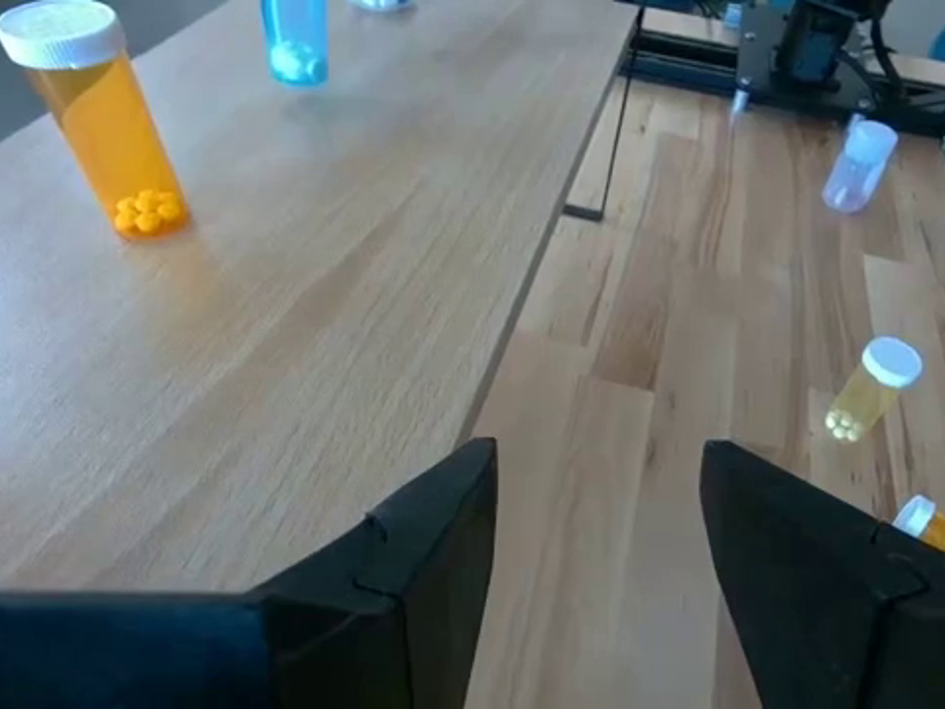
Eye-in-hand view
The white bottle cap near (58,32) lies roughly 172 millimetres from the fingertips.
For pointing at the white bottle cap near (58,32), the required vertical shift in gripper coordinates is up.
